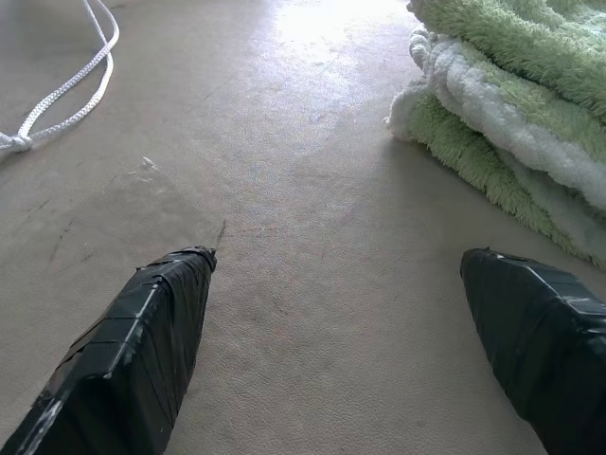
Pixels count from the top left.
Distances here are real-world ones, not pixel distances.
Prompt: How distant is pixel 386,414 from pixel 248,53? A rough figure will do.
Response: 7 inches

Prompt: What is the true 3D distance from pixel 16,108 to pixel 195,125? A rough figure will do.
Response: 3 inches

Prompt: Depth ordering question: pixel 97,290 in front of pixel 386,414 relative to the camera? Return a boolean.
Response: False

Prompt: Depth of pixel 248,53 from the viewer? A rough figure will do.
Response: 8 inches

